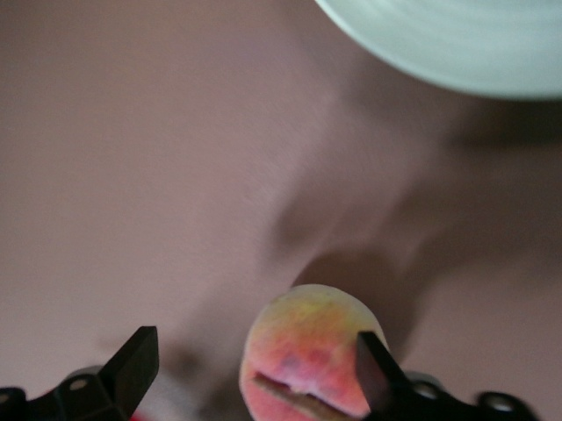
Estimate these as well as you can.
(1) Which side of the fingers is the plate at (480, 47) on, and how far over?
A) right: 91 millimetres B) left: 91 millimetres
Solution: A) right: 91 millimetres
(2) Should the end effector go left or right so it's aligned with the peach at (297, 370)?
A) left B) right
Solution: B) right
